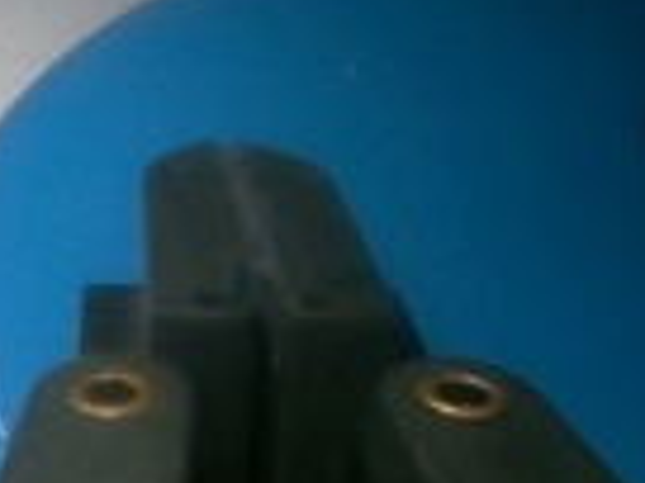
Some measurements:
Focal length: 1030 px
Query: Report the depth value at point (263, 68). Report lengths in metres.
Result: It's roughly 0.143 metres from the lens.
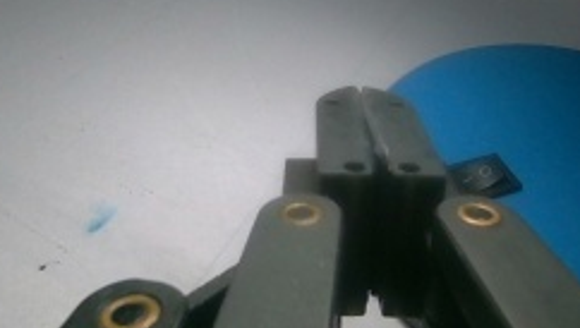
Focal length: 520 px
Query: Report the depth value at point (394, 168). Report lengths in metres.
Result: It's roughly 0.078 metres from the lens.
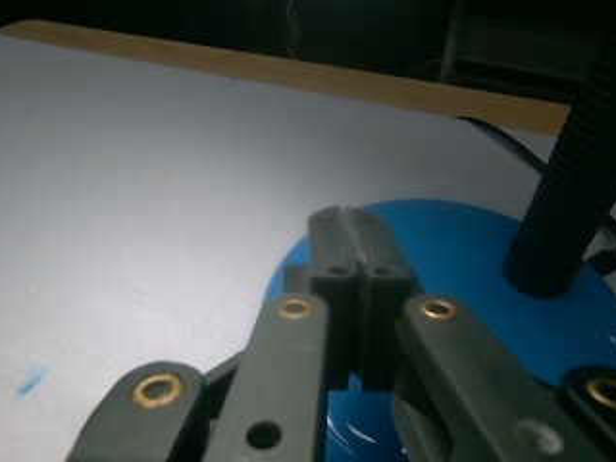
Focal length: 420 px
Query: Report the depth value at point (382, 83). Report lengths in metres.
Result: It's roughly 0.380 metres from the lens.
